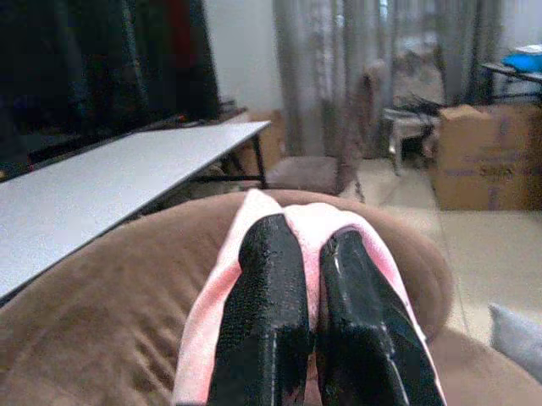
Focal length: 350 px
Question: From the camera, how far is the spot at pixel [156, 206] in mm? Tell me briefly.
Answer: Seen from the camera, the spot at pixel [156, 206] lies at a depth of 872 mm.

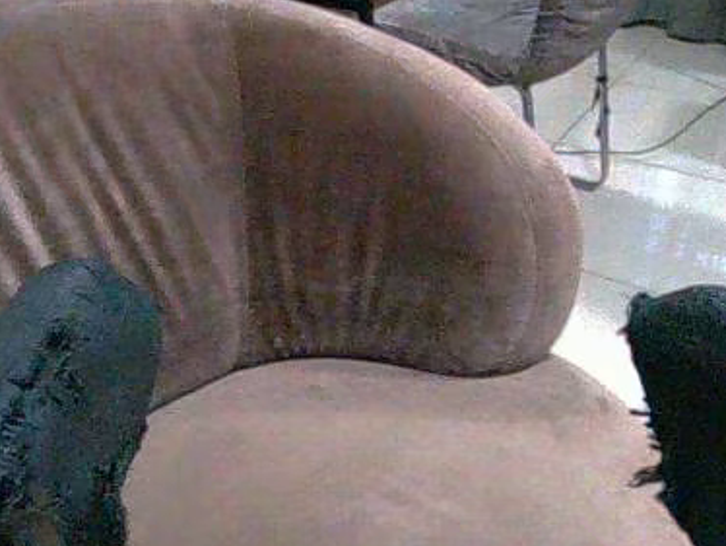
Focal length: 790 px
Question: From the camera, how far is the spot at pixel [402, 442] in mm? Tell me briefly.
Answer: Seen from the camera, the spot at pixel [402, 442] lies at a depth of 681 mm.

